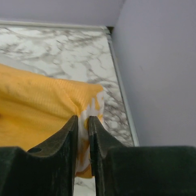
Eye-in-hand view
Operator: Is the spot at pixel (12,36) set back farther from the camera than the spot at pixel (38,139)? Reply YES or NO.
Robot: YES
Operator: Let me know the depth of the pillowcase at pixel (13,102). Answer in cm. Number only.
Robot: 15.9
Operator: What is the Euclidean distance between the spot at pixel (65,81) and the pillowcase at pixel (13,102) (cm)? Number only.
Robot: 5.9
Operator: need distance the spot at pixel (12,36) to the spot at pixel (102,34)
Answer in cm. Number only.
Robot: 31.7
